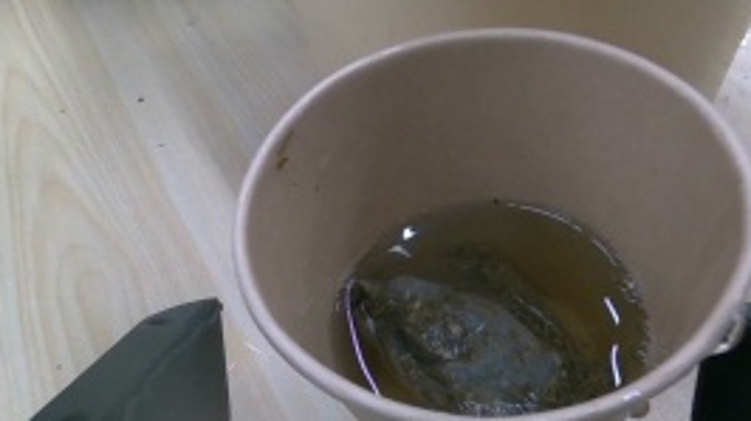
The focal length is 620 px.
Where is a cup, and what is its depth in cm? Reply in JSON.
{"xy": [667, 4], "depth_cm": 13.4}
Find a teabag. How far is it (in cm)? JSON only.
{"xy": [458, 329], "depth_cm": 10.3}
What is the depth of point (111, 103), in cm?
24.6
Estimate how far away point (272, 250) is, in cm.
8.7
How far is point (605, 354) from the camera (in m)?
0.098
